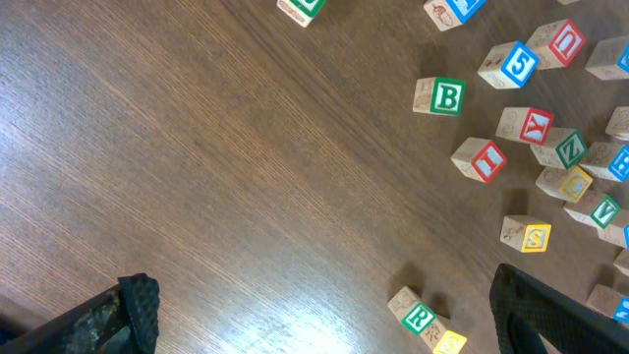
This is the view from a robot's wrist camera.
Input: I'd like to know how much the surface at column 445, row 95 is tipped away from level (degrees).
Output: 1°
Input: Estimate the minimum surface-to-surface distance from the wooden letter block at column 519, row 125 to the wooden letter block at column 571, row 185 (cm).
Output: 5 cm
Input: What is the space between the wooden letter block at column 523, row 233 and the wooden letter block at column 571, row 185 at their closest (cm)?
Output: 3 cm
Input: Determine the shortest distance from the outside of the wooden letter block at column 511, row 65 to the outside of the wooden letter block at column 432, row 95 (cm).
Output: 3 cm
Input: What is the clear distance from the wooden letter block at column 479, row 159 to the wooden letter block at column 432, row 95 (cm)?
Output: 4 cm
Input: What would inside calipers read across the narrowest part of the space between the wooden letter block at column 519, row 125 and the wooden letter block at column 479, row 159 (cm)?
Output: 2 cm
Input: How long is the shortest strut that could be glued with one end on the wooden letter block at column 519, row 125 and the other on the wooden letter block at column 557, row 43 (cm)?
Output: 4 cm
